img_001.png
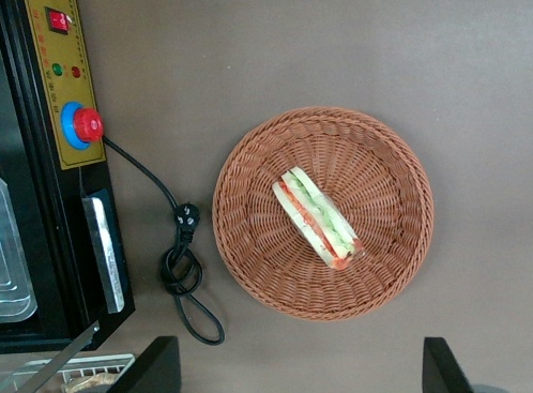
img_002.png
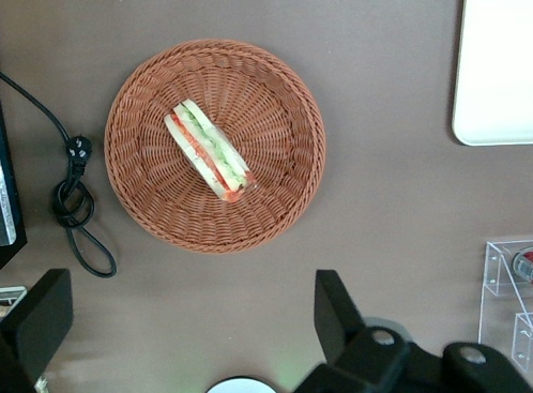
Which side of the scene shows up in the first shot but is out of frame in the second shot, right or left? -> Left.
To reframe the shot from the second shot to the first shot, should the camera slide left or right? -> Left.
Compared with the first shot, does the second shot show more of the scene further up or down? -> Down.
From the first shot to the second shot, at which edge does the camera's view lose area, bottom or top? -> Top.
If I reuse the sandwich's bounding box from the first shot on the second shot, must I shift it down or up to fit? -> Up.
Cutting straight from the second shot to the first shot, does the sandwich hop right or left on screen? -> Right.
